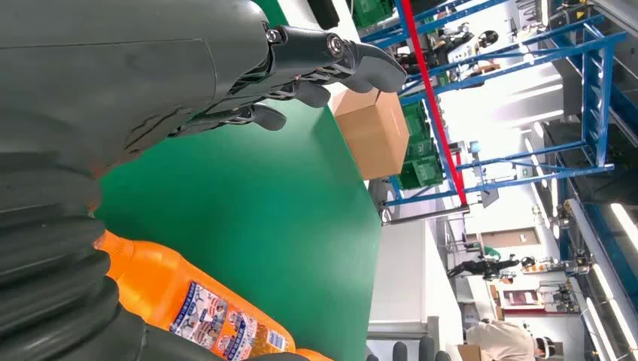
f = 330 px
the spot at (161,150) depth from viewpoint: 35.3 cm
